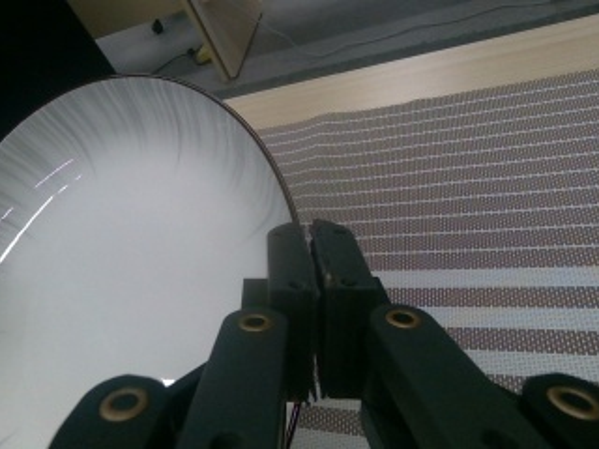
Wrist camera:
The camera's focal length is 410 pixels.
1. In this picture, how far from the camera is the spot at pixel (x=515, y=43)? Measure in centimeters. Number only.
33.3
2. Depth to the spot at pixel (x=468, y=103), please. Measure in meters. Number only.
0.311
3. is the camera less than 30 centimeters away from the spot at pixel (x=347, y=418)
Yes
